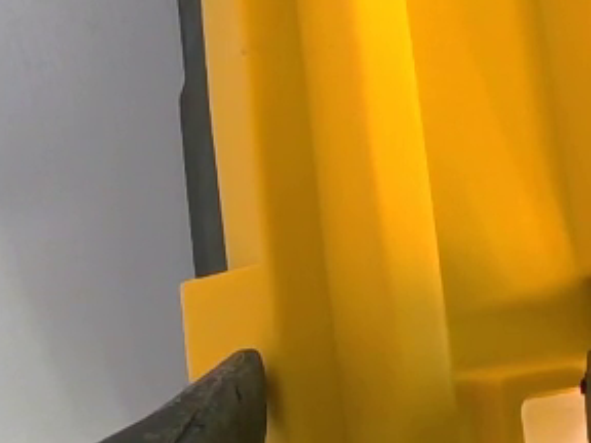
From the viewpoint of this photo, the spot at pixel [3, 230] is 29.2 centimeters away.
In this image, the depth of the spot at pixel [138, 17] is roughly 32.3 centimeters.
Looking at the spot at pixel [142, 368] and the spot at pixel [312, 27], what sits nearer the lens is the spot at pixel [312, 27].
